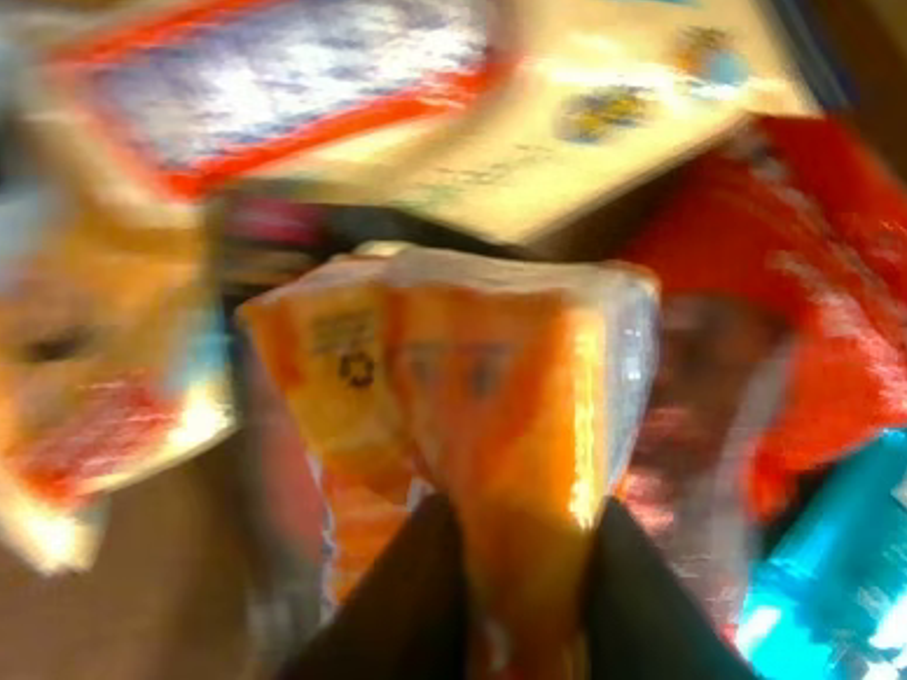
would 6 centimeters of forward travel leave the gripper short of the packet at column 791, row 232
A: Yes
B: No
A
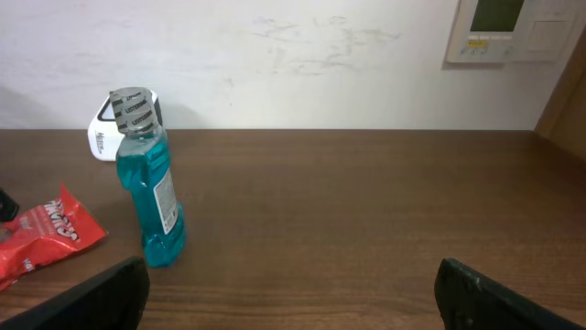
would 30 centimeters of forward travel leave the gripper short of the red snack packet
A: No
B: Yes
A
